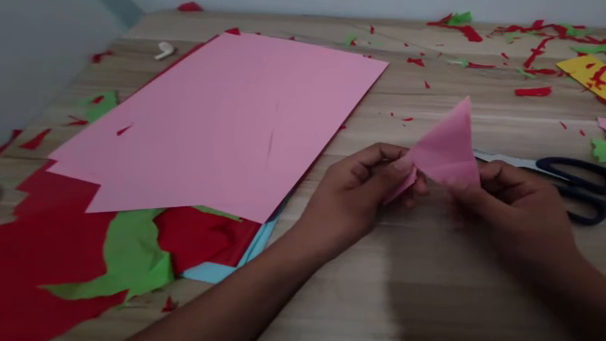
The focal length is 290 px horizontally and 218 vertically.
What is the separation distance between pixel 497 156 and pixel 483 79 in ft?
0.495

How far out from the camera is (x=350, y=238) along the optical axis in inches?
8.57

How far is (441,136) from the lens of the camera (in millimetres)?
185

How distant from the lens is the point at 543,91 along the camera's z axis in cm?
27.8

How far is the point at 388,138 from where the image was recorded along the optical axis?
1.002ft

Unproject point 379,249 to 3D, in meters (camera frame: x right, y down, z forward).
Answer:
(0.066, 0.092, 0.257)

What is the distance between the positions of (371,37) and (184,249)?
39.7 cm

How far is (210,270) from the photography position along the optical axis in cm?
29.4

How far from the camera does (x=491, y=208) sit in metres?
0.177

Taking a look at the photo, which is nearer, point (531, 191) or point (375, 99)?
point (531, 191)

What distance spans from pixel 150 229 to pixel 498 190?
30.1 centimetres

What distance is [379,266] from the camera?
25.1 centimetres

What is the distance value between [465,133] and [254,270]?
0.182 meters

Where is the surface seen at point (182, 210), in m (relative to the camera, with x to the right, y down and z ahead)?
(-0.097, 0.046, 0.315)

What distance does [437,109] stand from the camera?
307 millimetres

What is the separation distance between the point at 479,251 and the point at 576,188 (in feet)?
0.407

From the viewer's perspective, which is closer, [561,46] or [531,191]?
[531,191]

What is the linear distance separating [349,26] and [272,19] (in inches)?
4.84

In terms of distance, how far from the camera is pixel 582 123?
24.7 centimetres

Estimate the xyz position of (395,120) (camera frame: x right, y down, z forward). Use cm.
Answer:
(10.2, -7.5, 31.7)
